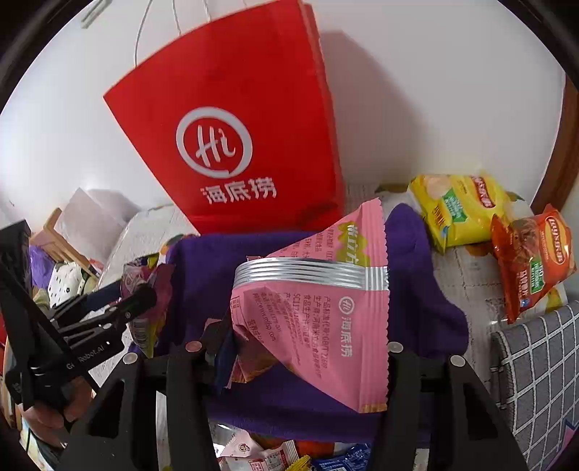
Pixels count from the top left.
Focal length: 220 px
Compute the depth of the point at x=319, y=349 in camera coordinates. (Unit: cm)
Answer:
It's 7.4 centimeters away.
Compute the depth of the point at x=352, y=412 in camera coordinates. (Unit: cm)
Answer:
It's 16.0 centimeters away.
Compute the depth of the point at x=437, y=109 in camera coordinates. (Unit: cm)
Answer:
It's 21.9 centimeters away.
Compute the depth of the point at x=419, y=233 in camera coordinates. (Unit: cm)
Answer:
It's 21.5 centimeters away.
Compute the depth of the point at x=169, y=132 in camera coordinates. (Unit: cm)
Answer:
It's 18.1 centimeters away.
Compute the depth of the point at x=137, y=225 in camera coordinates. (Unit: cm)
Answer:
It's 43.2 centimeters away.
